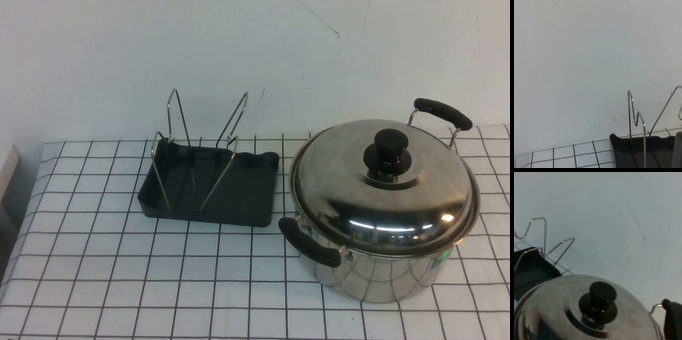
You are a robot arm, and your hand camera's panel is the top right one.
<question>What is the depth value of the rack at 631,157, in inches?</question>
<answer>22.3 in</answer>
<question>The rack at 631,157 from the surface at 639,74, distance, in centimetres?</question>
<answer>19.7 cm</answer>
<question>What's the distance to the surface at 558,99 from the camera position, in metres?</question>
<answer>0.563 m</answer>
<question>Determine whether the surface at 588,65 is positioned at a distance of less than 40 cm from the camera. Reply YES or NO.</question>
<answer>NO</answer>
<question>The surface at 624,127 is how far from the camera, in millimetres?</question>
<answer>633 mm</answer>
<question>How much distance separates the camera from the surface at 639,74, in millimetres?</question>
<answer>577 mm</answer>
